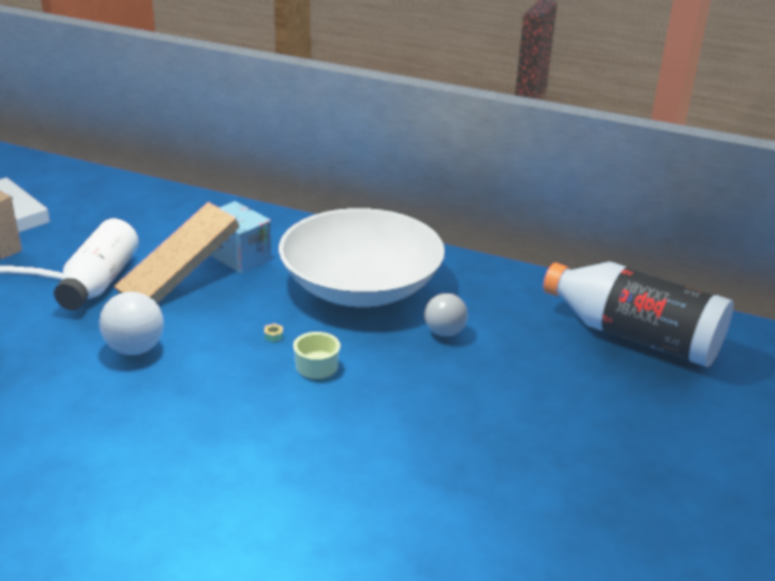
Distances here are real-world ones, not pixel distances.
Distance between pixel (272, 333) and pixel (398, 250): 190 mm
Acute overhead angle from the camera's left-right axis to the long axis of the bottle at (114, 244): 78°
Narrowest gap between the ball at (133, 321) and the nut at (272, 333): 93 mm
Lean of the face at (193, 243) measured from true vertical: 68°
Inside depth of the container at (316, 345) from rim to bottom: 18 mm
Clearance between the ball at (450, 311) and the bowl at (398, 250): 21 mm
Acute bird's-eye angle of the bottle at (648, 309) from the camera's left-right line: 33°
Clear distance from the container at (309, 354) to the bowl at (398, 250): 49 mm
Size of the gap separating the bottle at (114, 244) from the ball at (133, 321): 47 mm
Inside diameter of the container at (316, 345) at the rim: 36 mm
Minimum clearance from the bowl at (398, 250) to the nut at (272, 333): 47 mm
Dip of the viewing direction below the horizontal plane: 32°
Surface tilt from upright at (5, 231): 0°
